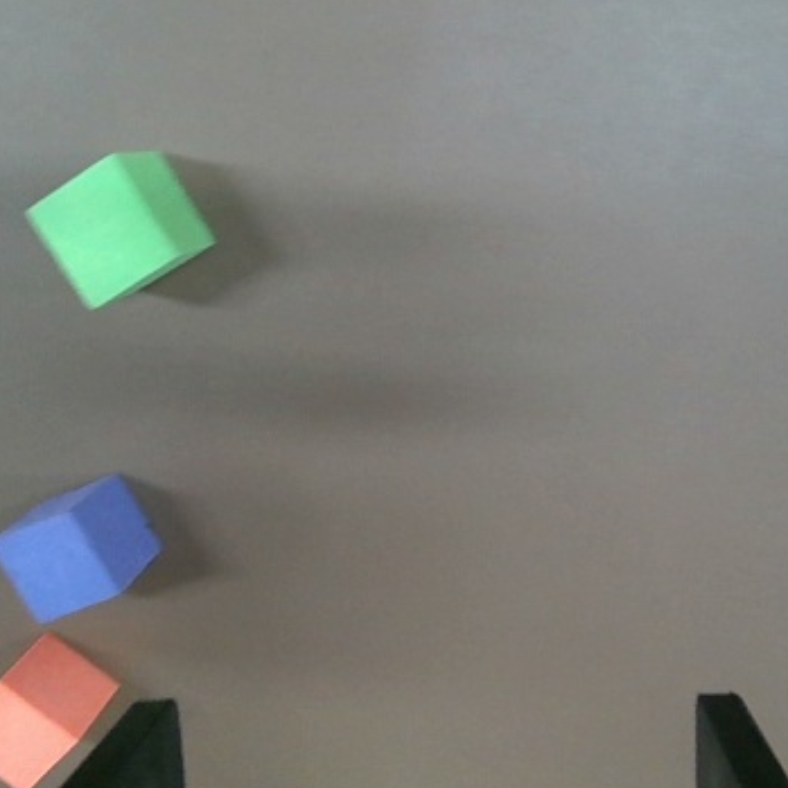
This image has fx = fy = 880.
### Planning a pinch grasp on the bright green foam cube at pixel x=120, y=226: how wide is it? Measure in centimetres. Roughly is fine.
Roughly 8 cm.

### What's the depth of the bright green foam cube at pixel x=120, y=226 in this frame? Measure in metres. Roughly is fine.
Approximately 0.45 m.

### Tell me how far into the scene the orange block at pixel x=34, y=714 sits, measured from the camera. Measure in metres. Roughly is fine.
The camera is 0.54 m from the orange block at pixel x=34, y=714.

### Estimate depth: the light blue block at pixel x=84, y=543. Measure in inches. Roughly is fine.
Roughly 20 in.

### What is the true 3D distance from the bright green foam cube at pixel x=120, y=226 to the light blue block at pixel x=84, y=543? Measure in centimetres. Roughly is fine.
roughly 19 cm

